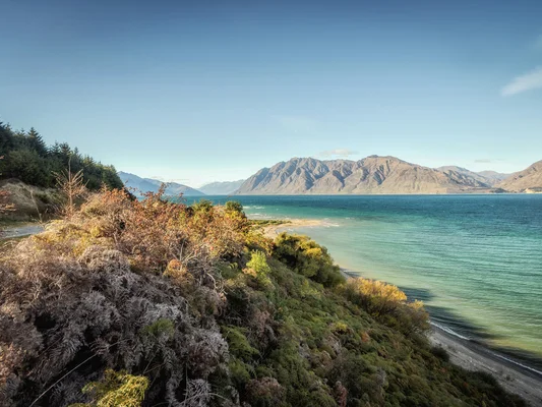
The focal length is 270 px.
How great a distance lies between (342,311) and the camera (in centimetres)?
1417

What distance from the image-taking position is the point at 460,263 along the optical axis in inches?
1447

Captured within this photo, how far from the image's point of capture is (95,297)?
14.5 ft

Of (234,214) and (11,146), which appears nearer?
(234,214)

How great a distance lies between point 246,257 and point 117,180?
2510 inches

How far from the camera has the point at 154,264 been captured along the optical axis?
21.2 ft

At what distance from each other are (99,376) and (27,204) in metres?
28.5

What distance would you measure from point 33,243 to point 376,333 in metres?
13.9

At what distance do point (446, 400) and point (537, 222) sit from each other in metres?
97.5

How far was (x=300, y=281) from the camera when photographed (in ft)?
52.5

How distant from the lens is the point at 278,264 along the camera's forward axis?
58.1ft

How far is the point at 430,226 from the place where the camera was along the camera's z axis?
242ft

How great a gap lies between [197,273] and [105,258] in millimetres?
2216

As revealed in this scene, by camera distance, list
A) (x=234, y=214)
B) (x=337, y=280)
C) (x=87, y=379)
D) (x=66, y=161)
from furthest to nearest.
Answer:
(x=66, y=161), (x=337, y=280), (x=234, y=214), (x=87, y=379)

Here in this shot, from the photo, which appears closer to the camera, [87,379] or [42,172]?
[87,379]

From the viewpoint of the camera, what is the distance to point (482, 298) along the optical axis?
81.8 feet

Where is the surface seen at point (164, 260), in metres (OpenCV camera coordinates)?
(-2.63, 1.42, 6.70)

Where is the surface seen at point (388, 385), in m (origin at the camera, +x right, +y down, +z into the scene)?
(3.80, 5.87, 8.78)

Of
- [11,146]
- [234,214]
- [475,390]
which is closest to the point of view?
[475,390]

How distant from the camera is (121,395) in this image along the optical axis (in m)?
3.30

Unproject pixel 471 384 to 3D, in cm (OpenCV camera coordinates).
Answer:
(908, 820, 1235)

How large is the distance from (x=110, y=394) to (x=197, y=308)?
2.61 m
